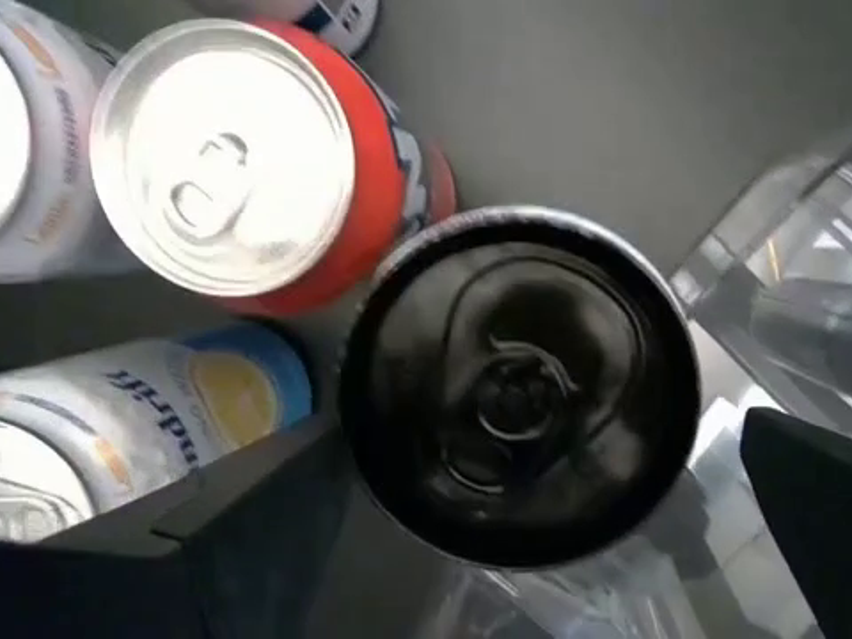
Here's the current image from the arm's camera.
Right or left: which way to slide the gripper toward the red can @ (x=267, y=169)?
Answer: Left, as far as I can tell.
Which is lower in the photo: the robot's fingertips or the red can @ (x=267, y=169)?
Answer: In the photo, the robot's fingertips appear lower than the red can @ (x=267, y=169).
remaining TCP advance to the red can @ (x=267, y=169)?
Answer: Approximately 2.4 centimeters.
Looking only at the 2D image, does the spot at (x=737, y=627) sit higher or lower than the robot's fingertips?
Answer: In the 2D image, the spot at (x=737, y=627) appears lower than the robot's fingertips.
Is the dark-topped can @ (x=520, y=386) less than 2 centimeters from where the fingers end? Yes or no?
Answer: yes
